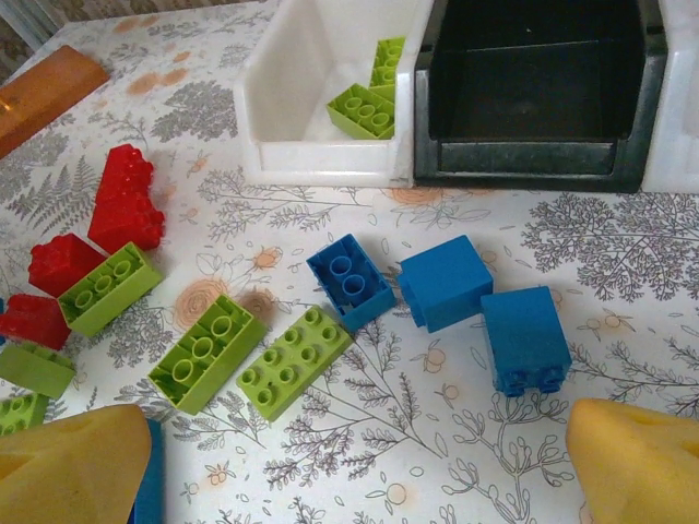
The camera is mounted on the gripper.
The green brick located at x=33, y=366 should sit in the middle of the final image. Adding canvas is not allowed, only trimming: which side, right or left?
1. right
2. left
1.
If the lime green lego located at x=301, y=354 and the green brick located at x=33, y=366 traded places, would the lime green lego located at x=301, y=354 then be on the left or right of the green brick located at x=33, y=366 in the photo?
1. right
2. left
2.
